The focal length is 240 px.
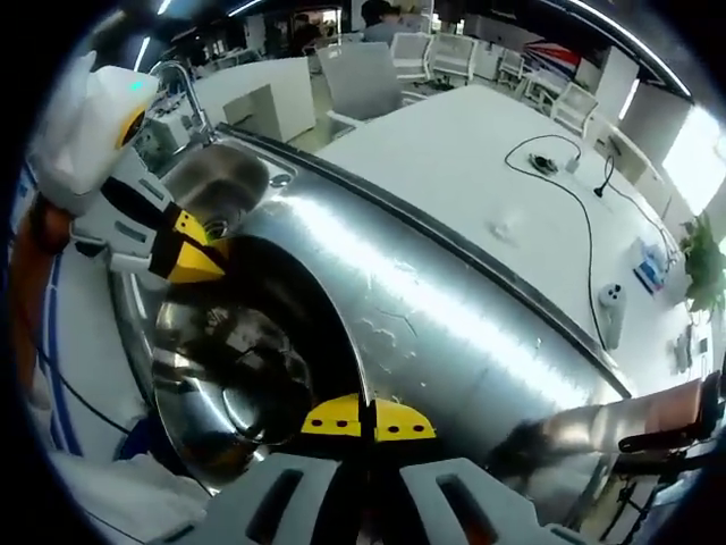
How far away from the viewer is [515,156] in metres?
0.499

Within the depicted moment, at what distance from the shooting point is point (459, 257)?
0.286 m

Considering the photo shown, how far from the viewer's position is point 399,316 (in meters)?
0.252

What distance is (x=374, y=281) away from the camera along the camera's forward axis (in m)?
0.271

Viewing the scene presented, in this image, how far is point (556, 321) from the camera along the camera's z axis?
241 mm

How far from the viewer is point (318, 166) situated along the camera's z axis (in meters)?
0.359

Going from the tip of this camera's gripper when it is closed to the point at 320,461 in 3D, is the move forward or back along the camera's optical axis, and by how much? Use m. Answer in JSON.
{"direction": "back", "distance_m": 0.074}

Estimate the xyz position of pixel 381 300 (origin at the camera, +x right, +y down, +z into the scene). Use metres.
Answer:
(0.008, 0.021, 0.260)

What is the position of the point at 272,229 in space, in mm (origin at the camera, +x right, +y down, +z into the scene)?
(-141, -71, 308)

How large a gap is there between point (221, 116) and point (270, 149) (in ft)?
4.449

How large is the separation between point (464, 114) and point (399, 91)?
27.39 inches

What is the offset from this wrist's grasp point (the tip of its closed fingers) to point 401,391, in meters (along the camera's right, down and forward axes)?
(0.014, 0.052, 0.088)

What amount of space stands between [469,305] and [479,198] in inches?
9.99

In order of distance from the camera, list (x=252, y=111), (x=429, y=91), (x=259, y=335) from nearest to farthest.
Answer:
(x=259, y=335)
(x=252, y=111)
(x=429, y=91)

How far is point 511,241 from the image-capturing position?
0.360 meters

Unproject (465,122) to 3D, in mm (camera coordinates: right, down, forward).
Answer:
(274, -479, 572)

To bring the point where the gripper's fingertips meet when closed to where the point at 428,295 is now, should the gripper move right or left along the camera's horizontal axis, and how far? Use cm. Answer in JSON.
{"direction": "right", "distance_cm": 4.8}

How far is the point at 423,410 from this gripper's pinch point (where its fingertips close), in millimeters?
112

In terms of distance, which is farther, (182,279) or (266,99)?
(266,99)

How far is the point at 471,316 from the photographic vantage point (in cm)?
25.3

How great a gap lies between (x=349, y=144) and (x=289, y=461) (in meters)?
0.552

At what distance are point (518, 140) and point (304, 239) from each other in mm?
709

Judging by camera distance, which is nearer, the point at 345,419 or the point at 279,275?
the point at 345,419

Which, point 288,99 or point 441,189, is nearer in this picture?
point 441,189

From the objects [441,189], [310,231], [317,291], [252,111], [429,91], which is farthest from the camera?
[429,91]

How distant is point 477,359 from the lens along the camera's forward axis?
0.754ft

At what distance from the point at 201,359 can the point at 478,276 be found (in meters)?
0.304
